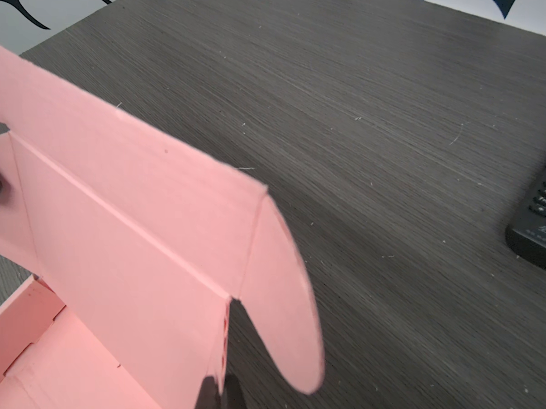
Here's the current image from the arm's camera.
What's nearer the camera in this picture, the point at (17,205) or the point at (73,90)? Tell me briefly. That's the point at (73,90).
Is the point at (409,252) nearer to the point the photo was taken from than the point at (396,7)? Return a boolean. true
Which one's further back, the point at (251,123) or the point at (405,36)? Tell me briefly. Farther: the point at (405,36)
